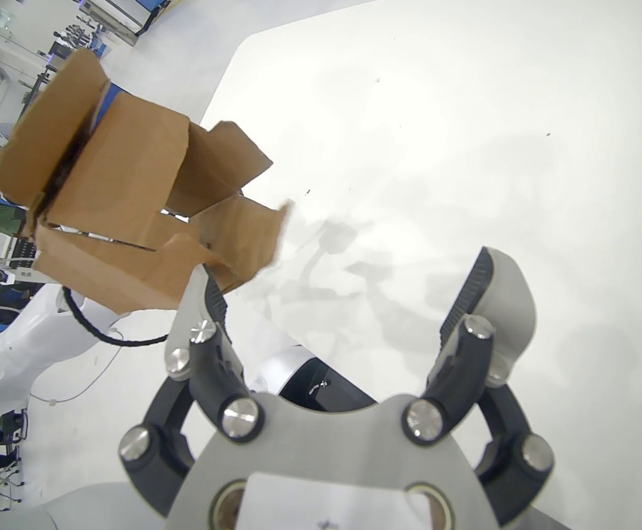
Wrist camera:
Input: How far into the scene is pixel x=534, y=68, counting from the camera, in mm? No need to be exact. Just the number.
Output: 254
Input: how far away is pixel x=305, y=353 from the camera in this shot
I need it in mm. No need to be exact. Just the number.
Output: 772
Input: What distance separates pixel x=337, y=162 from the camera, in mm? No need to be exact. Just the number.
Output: 382
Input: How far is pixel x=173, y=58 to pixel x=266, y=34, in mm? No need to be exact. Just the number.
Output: 3813
